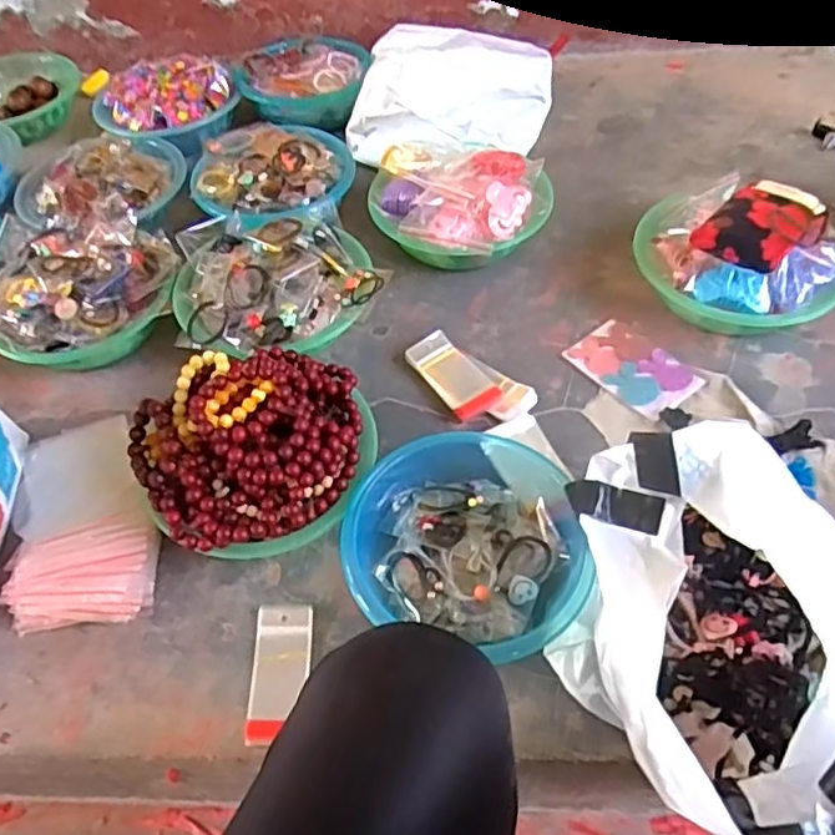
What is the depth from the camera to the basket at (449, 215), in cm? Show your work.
Opposite edges: (366, 202), (551, 213)
Physical size across the view: about 24.7 cm
Size in the image = sqrt((551 - 366)^2 + (213 - 202)^2) = 185 px
Focal length: about 730 px
Distance from the camera = focal length * physical size / size in the image = 730 * 24.7 / 185 = 97.5 cm
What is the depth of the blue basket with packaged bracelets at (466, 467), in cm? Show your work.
Opposite edges: (338, 549), (590, 551)
Physical size across the view: about 24.1 cm
Size in the image = sqrt((590 - 338)^2 + (551 - 549)^2) = 252 px
Distance from the camera = focal length * physical size / size in the image = 730 * 24.1 / 252 = 69.8 cm
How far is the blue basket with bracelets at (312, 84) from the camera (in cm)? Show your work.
Opposite edges: (236, 67), (368, 67)
Physical size across the view: about 21.8 cm
Size in the image = 368 - 236 = 132 px
Distance from the camera = focal length * physical size / size in the image = 730 * 21.8 / 132 = 120.6 cm
